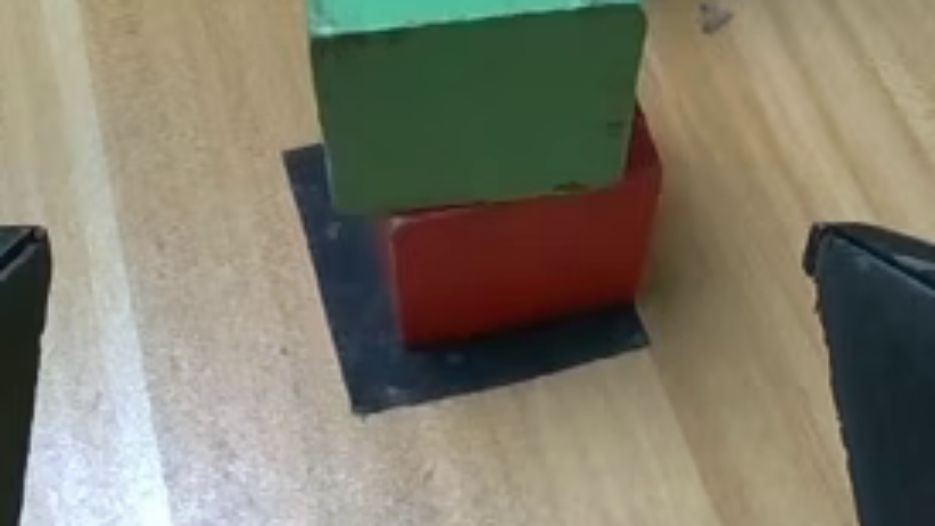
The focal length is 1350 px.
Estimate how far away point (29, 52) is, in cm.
26.0
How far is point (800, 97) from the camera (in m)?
0.236
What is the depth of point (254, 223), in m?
0.234
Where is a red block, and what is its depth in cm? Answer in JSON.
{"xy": [469, 271], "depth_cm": 20.0}
